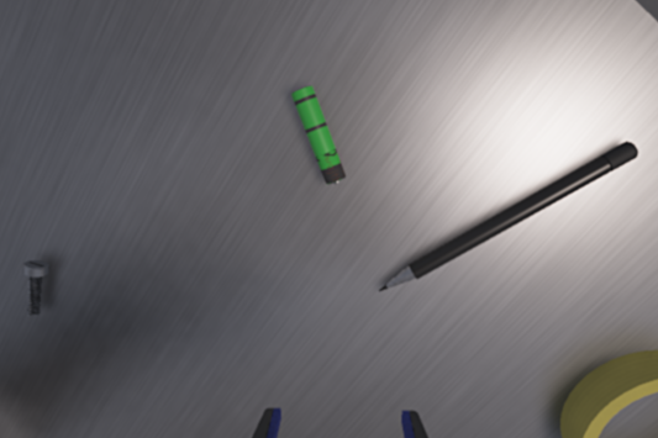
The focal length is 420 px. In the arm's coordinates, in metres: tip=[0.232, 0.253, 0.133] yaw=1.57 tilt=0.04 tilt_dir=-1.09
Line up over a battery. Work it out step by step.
Battery: at (319, 135)
Going straight down, the gripper lands at: (348, 302)
Error right in the picture ≈ -0.016 m
Error up in the picture ≈ 0.089 m
Picture right, in the arm's axes = (cos(yaw), sin(yaw)) = (cos(1.57), sin(1.57)) = (0.001, 1.000)
Picture up, in the arm's axes = (-sin(yaw), cos(yaw)) = (-1.000, 0.001)
Move = error right × picture right + error up × picture up = -0.016 × (0.001, 1.000) + 0.089 × (-1.000, 0.001) = (-0.089, -0.016) m
Goal = tip + move = (0.232, 0.253) + (-0.089, -0.016) = (0.143, 0.237) m
Distance to move = √((-0.089)² + (-0.016)²) = 0.090 m
Already lined up (within 0.02 m)? 0.090 ≥ 0.02, so no
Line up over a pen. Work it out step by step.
Pen: at (517, 212)
Going straight down, the gripper lands at: (348, 302)
Error right in the picture ≈ 0.080 m
Error up in the picture ≈ 0.055 m
Picture right, in the arm's axes = (cos(yaw), sin(yaw)) = (cos(1.57), sin(1.57)) = (0.001, 1.000)
Picture up, in the arm's axes = (-sin(yaw), cos(yaw)) = (-1.000, 0.001)
Move = error right × picture right + error up × picture up = 0.080 × (0.001, 1.000) + 0.055 × (-1.000, 0.001) = (-0.055, 0.080) m
Goal = tip + move = (0.232, 0.253) + (-0.055, 0.080) = (0.177, 0.333) m
Distance to move = √((-0.055)² + 0.080²) = 0.097 m
Already lined up (within 0.02 m)? 0.097 ≥ 0.02, so no
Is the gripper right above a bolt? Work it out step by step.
Bolt: at (35, 284)
Going straight down, the gripper lands at: (348, 302)
Error right in the picture ≈ -0.170 m
Error up in the picture ≈ 0.008 m
Picture right, in the arm's axes = (cos(yaw), sin(yaw)) = (cos(1.57), sin(1.57)) = (0.001, 1.000)
Picture up, in the arm's axes = (-sin(yaw), cos(yaw)) = (-1.000, 0.001)
Move = error right × picture right + error up × picture up = -0.170 × (0.001, 1.000) + 0.008 × (-1.000, 0.001) = (-0.008, -0.170) m
Goal = tip + move = (0.232, 0.253) + (-0.008, -0.170) = (0.224, 0.083) m
Distance to move = √((-0.008)² + (-0.170)²) = 0.170 m
Lined up (within 0.02 m)? 0.170 ≥ 0.02, so no
